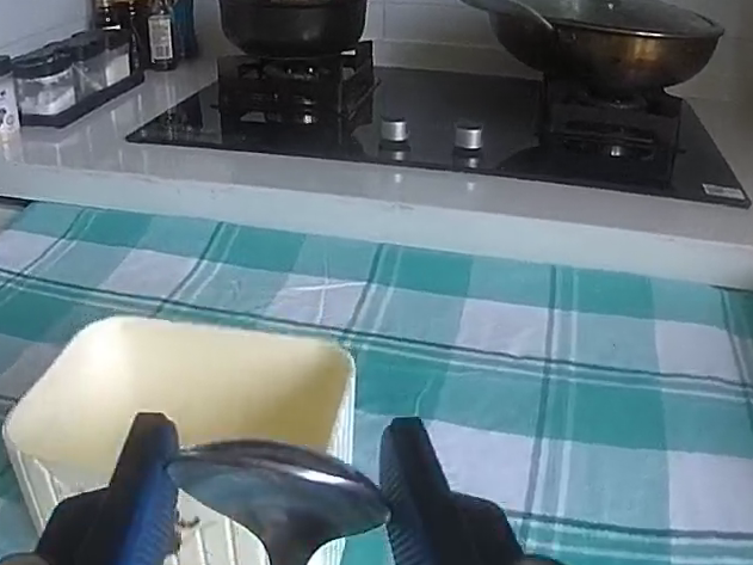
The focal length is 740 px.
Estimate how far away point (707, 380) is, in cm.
52.5
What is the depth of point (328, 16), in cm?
94.4
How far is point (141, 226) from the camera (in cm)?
80.9
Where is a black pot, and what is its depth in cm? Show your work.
Pixel: (271, 24)
Edges: (219, 17), (365, 18)
Apparent size = sqrt((365 - 219)**2 + (18 - 17)**2) = 146 px
Real size ~ 20.1 cm
Distance from the camera = focal length * real size / apparent size = 740 * 20.1 / 146 = 101.9 cm
